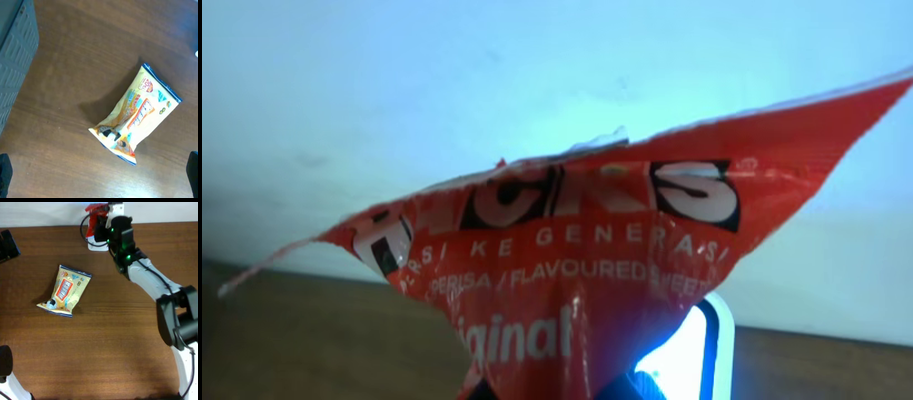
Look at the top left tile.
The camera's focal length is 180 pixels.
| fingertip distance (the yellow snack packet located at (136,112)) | 32 cm |
